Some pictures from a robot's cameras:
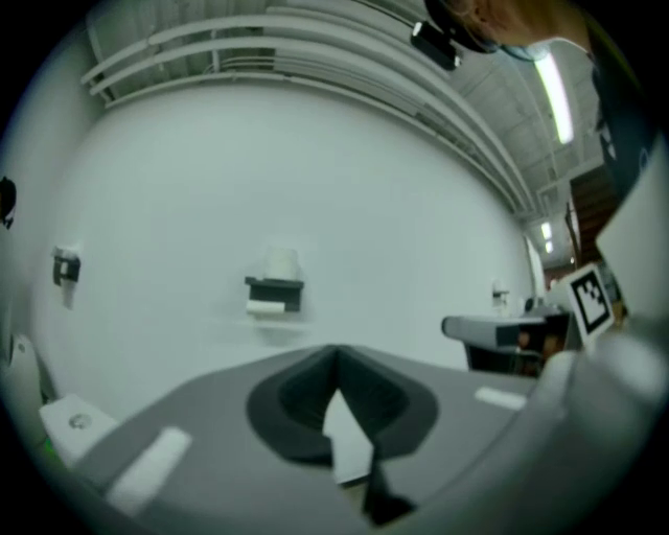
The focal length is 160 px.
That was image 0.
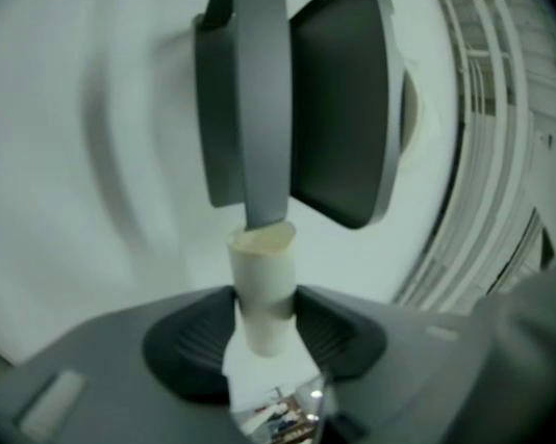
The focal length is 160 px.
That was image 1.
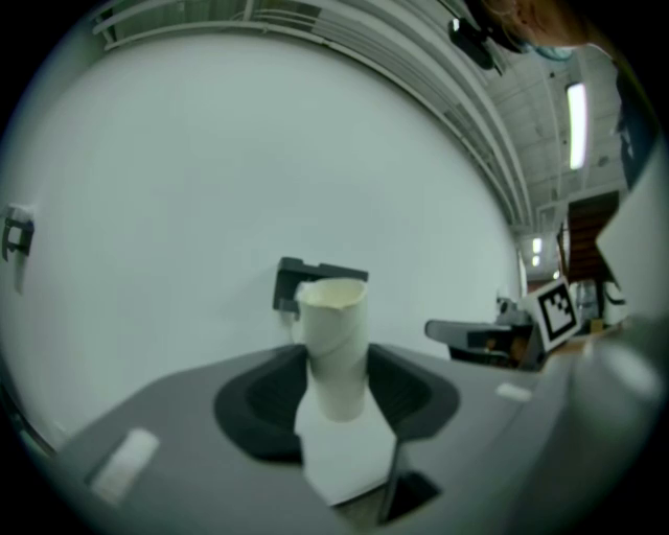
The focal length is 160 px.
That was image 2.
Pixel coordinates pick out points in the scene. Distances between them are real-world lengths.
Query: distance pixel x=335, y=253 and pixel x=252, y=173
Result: approx. 28.1 centimeters
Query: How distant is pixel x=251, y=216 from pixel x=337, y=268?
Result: approx. 21.9 centimeters
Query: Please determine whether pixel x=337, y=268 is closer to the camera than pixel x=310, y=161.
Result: yes
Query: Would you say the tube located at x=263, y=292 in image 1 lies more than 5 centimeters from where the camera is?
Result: yes
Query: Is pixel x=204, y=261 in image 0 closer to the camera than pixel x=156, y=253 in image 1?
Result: no
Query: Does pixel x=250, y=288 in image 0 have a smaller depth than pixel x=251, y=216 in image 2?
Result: no
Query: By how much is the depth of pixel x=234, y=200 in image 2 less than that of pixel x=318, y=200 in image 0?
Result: 33.5 centimeters
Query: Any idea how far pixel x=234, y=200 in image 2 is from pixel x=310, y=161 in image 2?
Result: approx. 23.1 centimeters
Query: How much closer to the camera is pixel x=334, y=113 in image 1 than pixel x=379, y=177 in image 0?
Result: 69.7 centimeters
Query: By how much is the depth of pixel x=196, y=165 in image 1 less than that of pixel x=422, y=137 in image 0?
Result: 103.4 centimeters
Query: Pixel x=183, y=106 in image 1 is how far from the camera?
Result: approx. 8.6 centimeters
